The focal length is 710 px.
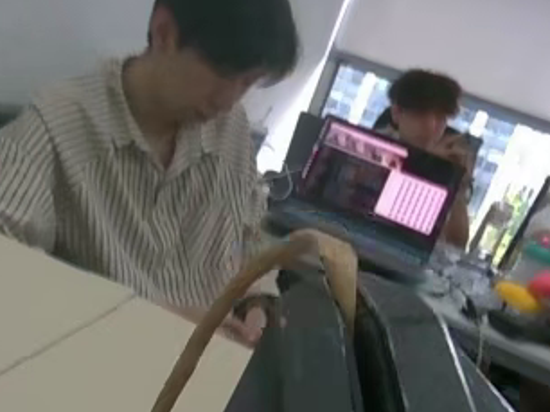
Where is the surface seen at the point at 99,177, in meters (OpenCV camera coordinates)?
(-0.255, -0.041, 1.024)

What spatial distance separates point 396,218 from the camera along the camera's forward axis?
151.5 cm

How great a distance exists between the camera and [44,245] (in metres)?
1.020

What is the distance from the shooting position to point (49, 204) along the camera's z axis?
102.8cm

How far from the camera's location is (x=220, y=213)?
1130mm

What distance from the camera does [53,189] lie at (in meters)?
1.037

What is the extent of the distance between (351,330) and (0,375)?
0.508 m

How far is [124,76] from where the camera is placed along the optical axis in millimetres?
1024

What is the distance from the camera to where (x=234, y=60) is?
92.5cm

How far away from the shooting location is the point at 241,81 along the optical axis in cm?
95.5

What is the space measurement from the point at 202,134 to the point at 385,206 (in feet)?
1.842

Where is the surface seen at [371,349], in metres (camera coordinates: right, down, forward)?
(0.010, 0.016, 0.077)

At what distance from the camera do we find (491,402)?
6.9 centimetres

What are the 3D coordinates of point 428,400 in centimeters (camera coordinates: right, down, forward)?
(1.4, 1.8, 6.5)
